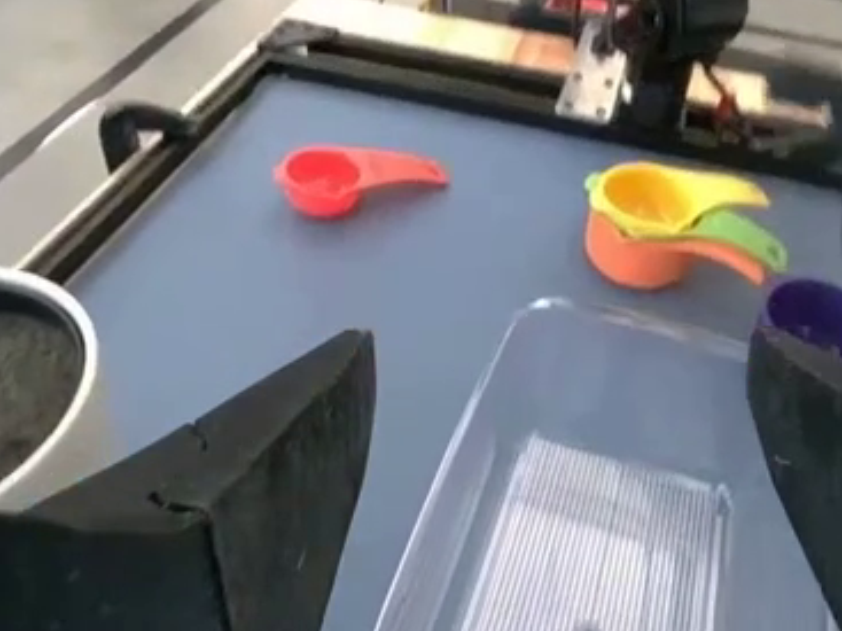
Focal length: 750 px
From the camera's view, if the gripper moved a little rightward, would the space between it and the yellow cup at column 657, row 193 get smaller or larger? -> smaller
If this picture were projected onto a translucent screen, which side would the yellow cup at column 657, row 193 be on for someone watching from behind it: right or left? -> left
